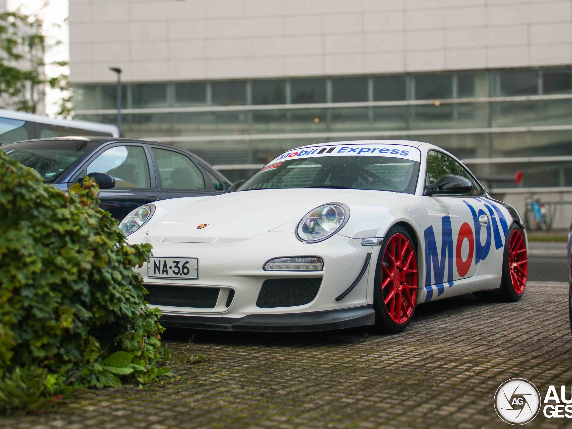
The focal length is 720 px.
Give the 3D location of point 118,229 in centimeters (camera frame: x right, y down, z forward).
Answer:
(-79, 7, 338)

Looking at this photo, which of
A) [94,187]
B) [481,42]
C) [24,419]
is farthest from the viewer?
[481,42]

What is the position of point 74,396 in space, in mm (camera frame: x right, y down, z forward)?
(-864, 744, 2940)

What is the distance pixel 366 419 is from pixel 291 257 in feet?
4.89

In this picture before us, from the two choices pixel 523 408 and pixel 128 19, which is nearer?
pixel 523 408

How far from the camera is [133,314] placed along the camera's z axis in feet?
11.0

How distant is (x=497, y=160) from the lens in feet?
77.8

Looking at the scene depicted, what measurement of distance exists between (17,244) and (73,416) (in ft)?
2.22

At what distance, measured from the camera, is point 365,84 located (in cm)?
2461

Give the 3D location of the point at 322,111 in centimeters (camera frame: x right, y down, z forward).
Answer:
(125, -349, 2451)

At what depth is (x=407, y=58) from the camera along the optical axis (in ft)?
79.9

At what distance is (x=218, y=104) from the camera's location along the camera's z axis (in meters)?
25.2

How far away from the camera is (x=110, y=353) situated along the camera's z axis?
3.33m

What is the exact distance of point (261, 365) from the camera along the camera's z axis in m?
3.68

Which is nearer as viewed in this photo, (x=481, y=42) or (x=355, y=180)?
(x=355, y=180)

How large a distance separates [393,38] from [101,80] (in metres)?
10.5

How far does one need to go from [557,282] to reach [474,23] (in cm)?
1790

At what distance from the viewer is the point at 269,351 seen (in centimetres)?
406

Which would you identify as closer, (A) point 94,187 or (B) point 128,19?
(A) point 94,187

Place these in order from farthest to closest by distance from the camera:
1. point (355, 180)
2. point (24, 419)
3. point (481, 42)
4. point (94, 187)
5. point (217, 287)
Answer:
point (481, 42), point (355, 180), point (217, 287), point (94, 187), point (24, 419)

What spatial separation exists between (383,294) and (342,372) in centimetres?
105

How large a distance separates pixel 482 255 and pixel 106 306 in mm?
3502

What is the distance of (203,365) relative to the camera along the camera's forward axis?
363cm
